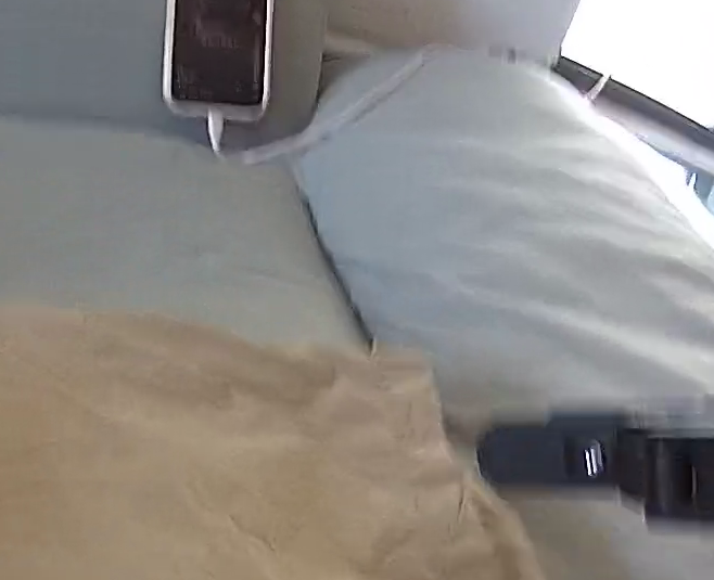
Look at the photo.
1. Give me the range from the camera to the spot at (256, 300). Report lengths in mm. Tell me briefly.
The distance between the lens and the spot at (256, 300) is 464 mm.
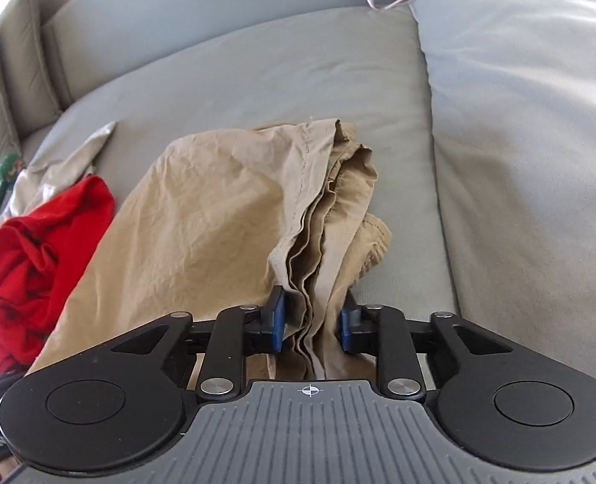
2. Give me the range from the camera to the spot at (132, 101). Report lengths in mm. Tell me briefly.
The distance between the lens and the spot at (132, 101) is 451 mm.
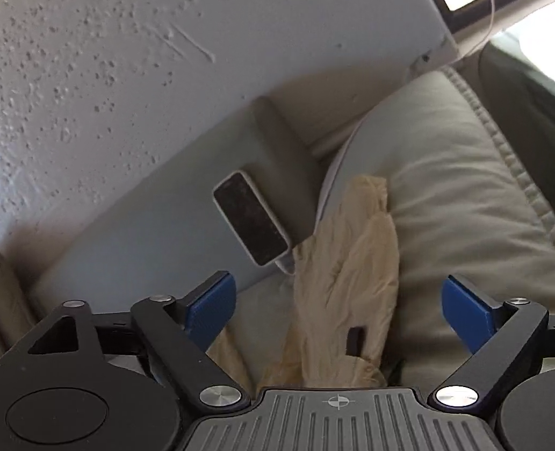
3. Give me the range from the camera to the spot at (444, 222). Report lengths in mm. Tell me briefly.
The distance between the lens and the spot at (444, 222) is 377 mm.
